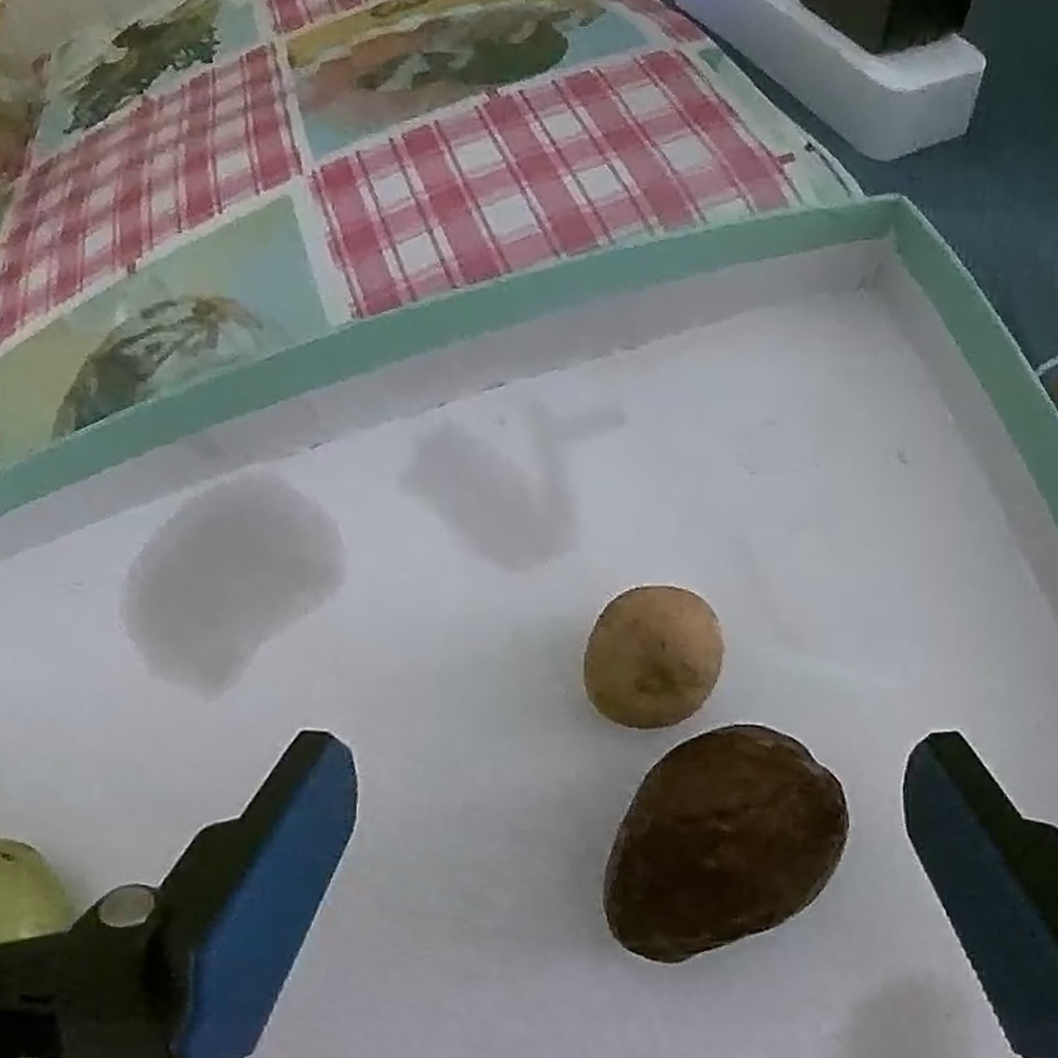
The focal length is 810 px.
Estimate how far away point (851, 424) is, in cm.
17.7
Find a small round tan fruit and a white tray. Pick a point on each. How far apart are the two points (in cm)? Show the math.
Small round tan fruit: pixel (652, 657), depth ≈ 13.6 cm
White tray: pixel (1049, 425), depth ≈ 14.5 cm
Difference across the image ≈ 9.1 cm
Depth difference = 14.5 - 13.6 = 0.9 cm
Total distance = √(difference across the image² + depth difference²) = √(9.1² + 0.9²) = 9.1 cm
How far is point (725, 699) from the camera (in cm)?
15.4
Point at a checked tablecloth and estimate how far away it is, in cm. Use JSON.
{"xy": [497, 151], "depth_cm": 20.9}
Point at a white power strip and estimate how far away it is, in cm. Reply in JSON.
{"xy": [864, 95], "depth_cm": 20.3}
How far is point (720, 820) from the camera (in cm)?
11.7
